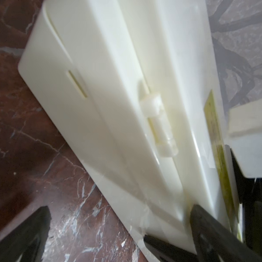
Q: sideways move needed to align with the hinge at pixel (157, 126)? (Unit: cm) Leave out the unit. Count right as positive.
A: 1.8
